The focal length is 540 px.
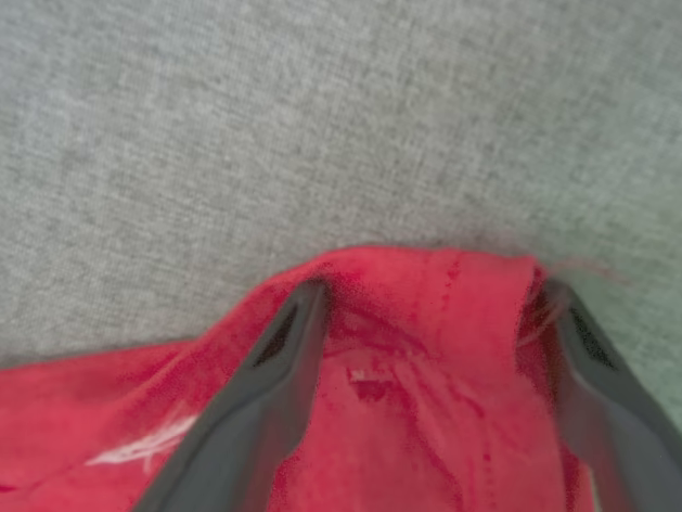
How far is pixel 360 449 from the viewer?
10.2 cm

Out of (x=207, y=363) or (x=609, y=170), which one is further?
(x=207, y=363)

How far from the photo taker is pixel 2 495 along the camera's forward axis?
11.9 centimetres

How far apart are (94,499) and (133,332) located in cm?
3.9

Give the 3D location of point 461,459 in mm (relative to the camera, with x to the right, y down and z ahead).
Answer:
(23, 39, 99)

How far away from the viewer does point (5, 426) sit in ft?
0.368

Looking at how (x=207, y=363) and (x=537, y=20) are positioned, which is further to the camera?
(x=207, y=363)

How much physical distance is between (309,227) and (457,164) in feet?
0.090

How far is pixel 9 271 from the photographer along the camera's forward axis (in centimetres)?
10.6

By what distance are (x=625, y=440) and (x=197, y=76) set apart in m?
0.084

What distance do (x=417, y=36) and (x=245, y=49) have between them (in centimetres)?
2.7

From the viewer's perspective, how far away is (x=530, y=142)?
83 mm

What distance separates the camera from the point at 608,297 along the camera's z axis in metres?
0.088

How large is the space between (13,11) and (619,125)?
0.325ft

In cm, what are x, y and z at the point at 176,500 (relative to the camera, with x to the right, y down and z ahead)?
(-2.0, 2.9, 6.6)

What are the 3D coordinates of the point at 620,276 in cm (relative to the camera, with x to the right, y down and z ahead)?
(4.9, 0.3, 8.6)

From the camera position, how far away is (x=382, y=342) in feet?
0.319

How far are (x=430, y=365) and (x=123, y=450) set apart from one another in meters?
0.063

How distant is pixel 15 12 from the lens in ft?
0.302

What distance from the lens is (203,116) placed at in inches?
3.59
